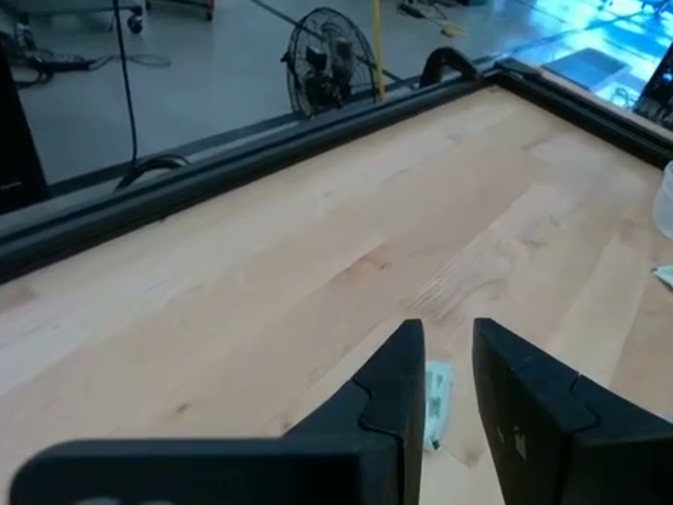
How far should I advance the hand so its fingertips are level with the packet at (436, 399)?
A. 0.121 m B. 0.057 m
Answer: A. 0.121 m
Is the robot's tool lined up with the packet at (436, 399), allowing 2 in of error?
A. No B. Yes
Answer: A. No
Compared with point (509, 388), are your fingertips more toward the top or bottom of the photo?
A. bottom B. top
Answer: B. top
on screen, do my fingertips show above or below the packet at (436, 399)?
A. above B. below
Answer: A. above
